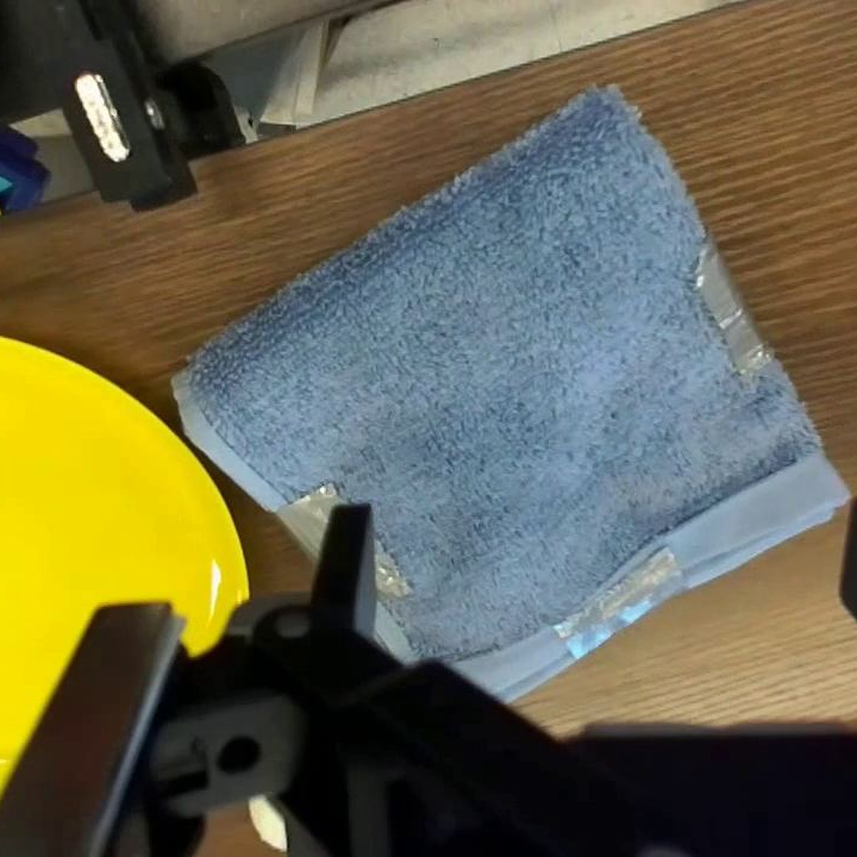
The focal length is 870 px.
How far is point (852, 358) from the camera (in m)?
0.296
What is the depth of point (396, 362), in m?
0.254
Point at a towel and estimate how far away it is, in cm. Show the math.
Location: (507, 379)
Edges: (381, 224), (635, 619)
Apparent size = √((635 - 381)² + (619 - 224)²) = 470 px
True size ≈ 15.0 cm
Depth = focal length × true size / apparent size = 870 × 15.0 / 470 = 27.8 cm
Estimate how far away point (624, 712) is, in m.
0.341
